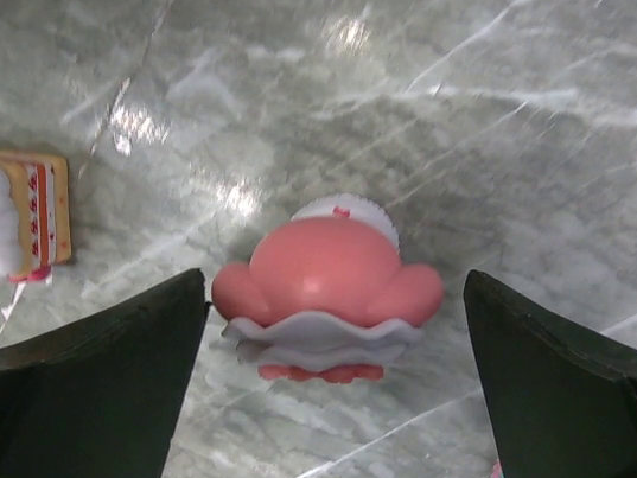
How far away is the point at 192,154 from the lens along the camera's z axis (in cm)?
15.9

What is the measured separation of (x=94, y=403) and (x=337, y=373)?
0.051 m

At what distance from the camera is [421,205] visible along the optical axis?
150mm

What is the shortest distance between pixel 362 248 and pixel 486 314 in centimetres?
4.1

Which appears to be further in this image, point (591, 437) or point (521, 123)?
point (521, 123)

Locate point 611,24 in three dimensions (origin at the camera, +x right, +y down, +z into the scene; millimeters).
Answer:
(85, -62, 126)

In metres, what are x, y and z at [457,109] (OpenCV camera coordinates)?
(0.043, -0.040, 0.140)

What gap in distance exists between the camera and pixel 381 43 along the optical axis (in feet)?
0.456

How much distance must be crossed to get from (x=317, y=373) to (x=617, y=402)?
6.7 cm

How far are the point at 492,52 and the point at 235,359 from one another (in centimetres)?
13.7

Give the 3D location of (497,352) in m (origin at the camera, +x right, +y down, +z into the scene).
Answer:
(0.045, 0.028, 0.114)

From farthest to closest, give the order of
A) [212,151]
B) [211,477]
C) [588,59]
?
[211,477], [212,151], [588,59]

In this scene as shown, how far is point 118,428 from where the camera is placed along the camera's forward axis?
0.098m

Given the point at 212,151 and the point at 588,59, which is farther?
the point at 212,151

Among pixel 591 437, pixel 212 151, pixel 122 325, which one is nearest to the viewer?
pixel 591 437

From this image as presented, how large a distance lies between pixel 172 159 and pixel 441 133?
3.54 inches

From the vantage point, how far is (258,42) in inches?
5.72

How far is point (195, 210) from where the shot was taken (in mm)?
164

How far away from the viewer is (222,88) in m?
0.151

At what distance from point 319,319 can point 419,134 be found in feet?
0.241

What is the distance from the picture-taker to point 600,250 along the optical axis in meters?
0.144

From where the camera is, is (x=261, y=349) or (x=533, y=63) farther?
(x=533, y=63)

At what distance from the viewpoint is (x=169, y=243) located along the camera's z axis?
16.9 centimetres
